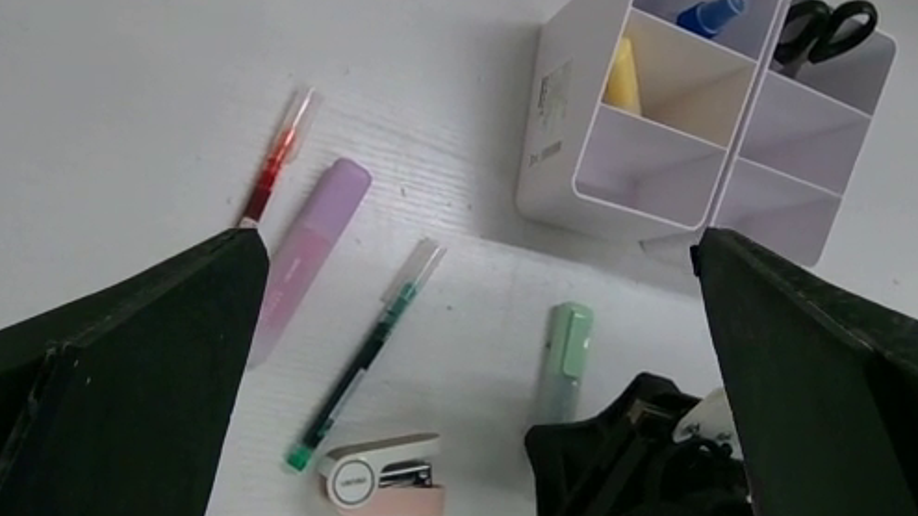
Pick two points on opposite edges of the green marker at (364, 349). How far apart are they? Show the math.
Physical span ≈ 14.0 cm
Edge pixels: (290, 464), (434, 243)
Apparent span = sqrt((434 - 290)^2 + (464 - 243)^2) = 264 px
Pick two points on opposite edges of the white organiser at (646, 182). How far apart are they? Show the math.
Physical span ≈ 21.9 cm
Edge pixels: (539, 46), (854, 161)
Apparent span = sqrt((854 - 539)^2 + (161 - 46)^2) = 335 px
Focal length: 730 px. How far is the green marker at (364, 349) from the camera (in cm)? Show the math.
Depth = focal length * physical span / apparent span = 730 * 14.0 / 264 = 38.7 cm
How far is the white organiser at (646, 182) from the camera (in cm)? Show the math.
Depth = focal length * physical span / apparent span = 730 * 21.9 / 335 = 47.7 cm
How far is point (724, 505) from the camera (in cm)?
29.7
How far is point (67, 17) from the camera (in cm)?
36.9
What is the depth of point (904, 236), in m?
0.628
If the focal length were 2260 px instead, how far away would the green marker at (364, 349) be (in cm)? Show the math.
Depth = focal length * physical span / apparent span = 2260 * 14.0 / 264 = 119.8 cm
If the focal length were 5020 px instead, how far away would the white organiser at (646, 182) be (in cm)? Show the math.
Depth = focal length * physical span / apparent span = 5020 * 21.9 / 335 = 328.2 cm
